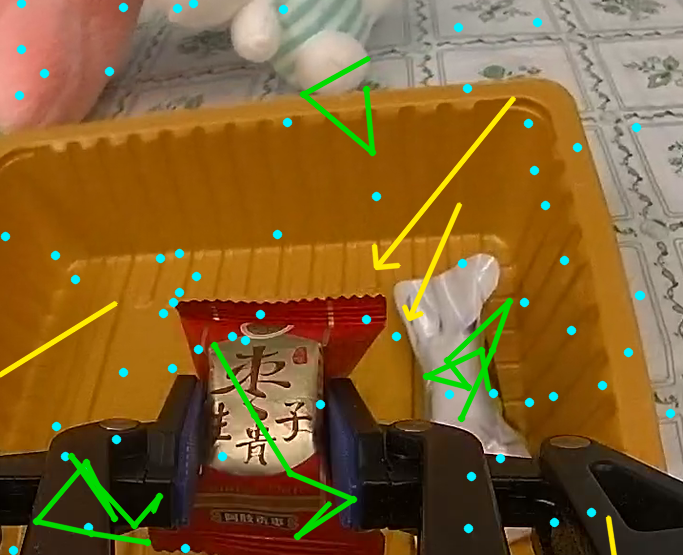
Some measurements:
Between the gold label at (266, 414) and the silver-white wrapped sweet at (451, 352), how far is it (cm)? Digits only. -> 13.5
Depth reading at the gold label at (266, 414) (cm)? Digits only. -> 13.2
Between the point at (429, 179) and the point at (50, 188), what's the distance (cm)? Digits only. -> 17.7
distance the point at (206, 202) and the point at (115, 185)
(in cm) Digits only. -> 4.4
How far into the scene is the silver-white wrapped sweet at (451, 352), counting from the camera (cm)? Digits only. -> 25.5
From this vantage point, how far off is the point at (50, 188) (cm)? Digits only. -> 31.8
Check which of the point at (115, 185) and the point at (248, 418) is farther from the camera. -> point at (115, 185)
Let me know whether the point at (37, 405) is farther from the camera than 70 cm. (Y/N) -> N
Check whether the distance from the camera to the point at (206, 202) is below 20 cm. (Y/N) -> N
